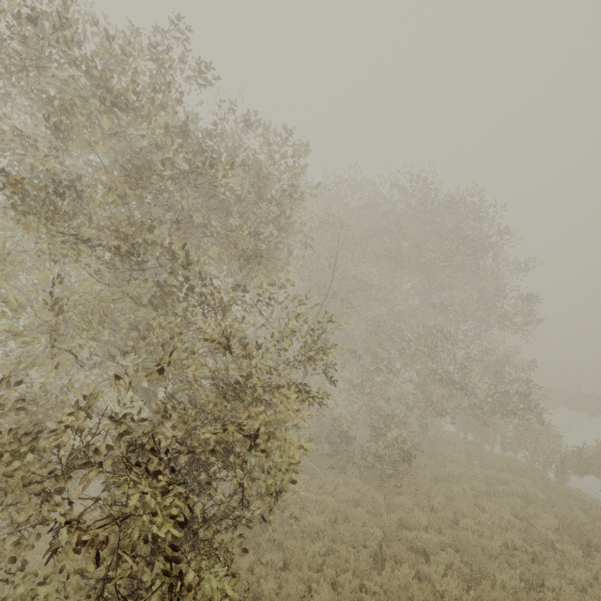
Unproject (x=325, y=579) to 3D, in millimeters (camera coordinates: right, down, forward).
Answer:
(665, 7467, 8031)

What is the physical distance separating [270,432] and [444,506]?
9300 millimetres

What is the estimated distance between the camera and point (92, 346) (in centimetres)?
575

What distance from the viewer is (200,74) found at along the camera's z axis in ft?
18.8

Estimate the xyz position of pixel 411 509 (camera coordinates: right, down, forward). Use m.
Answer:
(4.02, 7.55, 10.85)

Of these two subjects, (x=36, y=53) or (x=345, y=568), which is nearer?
(x=36, y=53)

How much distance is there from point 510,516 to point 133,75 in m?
15.5

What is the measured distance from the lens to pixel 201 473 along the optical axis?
427cm

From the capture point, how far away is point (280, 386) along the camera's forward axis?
537 centimetres

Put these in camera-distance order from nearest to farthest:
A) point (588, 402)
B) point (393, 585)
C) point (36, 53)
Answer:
point (36, 53), point (393, 585), point (588, 402)

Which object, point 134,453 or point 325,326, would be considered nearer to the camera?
point 134,453

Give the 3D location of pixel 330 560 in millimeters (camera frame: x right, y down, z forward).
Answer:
(833, 7311, 8461)

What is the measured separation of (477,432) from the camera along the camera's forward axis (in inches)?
726

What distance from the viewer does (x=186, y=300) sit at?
525 centimetres

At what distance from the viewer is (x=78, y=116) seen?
14.5ft

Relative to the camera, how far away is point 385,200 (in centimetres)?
1571

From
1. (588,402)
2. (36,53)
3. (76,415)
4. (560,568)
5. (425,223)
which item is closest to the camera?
(76,415)

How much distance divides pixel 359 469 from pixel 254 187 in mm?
12384

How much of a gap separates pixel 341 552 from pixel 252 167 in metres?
11.0

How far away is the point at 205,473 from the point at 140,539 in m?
1.35

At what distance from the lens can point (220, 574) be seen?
3904mm

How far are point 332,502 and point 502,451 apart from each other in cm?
1205
